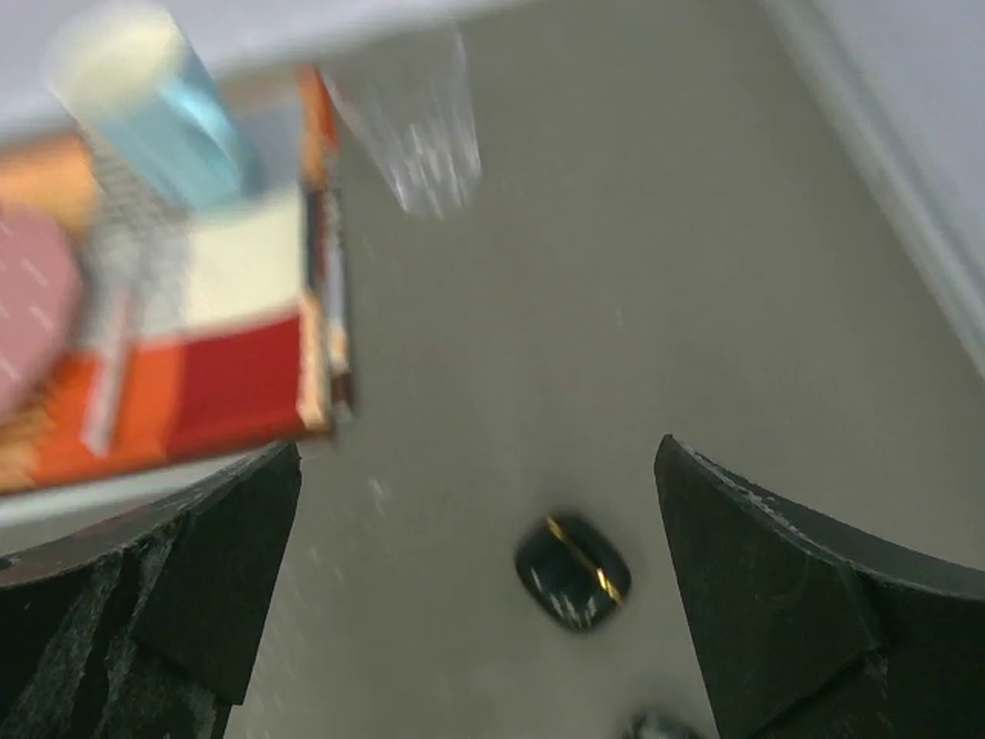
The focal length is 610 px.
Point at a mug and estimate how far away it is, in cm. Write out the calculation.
Pixel: (128, 76)
Opposite edges: (109, 142), (209, 76)
Size in the image = sqrt((209 - 109)^2 + (142 - 76)^2) = 120 px
True size ≈ 7.3 cm
Distance from the camera = focal length * true size / size in the image = 610 * 7.3 / 120 = 37.1 cm
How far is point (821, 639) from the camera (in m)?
0.08
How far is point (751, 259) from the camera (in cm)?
35.6
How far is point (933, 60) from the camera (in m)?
0.38
